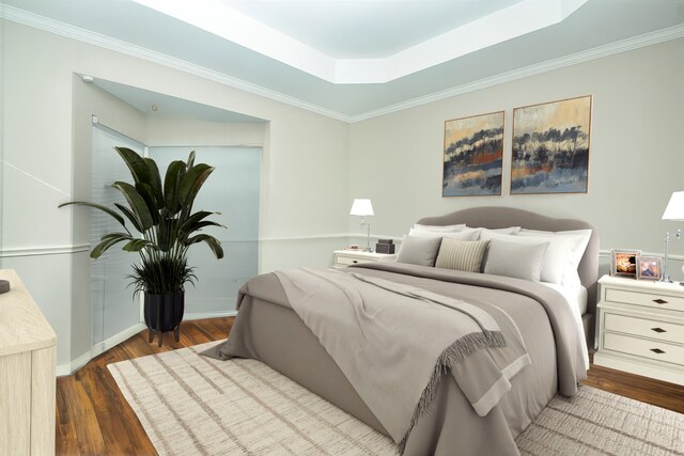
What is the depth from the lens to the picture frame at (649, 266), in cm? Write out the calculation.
Opposite edges: (636, 267), (662, 267)
Physical span across the line of sight: about 19.4 cm
Span in the image = 662 - 636 = 26 px
Focal length: about 370 px
Distance from the camera = focal length * physical span / span in the image = 370 * 19.4 / 26 = 276.1 cm
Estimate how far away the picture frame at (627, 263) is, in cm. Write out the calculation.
Opposite edges: (610, 253), (640, 253)
Physical span across the line of sight: about 23.4 cm
Span in the image = 640 - 610 = 30 px
Distance from the camera = focal length * physical span / span in the image = 370 * 23.4 / 30 = 288.6 cm
